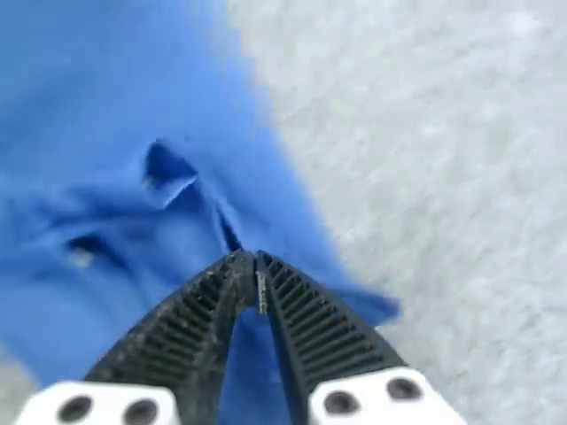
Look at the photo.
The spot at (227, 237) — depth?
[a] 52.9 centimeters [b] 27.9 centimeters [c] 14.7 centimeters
c

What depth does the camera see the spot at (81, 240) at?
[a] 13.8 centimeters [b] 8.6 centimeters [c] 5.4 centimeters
a

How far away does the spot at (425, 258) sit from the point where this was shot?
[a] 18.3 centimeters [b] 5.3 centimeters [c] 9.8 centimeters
a

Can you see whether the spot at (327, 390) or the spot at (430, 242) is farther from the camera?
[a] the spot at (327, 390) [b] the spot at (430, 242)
b

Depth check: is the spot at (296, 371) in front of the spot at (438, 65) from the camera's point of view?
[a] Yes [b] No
a

